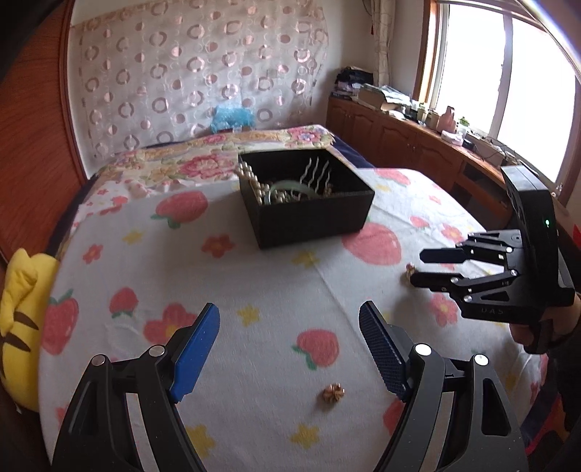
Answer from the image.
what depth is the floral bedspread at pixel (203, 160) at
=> about 1011 millimetres
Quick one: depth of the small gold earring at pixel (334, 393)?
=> about 132 millimetres
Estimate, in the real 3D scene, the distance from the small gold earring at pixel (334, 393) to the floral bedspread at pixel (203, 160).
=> about 1134 millimetres
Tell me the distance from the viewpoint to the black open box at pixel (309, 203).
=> about 205 millimetres
